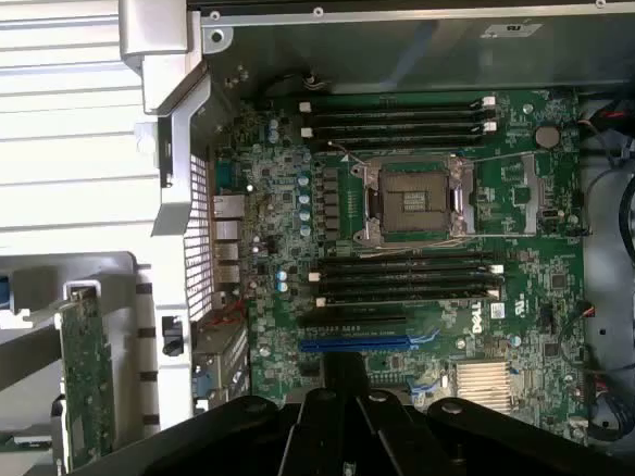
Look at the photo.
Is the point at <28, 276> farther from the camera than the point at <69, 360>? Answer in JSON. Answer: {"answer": true}
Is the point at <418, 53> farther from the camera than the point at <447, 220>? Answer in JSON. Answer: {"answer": false}
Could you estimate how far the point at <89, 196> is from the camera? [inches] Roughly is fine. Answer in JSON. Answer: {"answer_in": 15}
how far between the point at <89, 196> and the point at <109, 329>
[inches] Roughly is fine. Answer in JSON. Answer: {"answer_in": 5}
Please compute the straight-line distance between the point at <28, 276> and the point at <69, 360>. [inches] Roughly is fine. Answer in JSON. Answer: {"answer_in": 4}
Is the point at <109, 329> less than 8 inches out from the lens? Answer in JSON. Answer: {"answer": false}
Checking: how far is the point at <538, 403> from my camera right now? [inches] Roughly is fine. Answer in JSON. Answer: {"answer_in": 14}
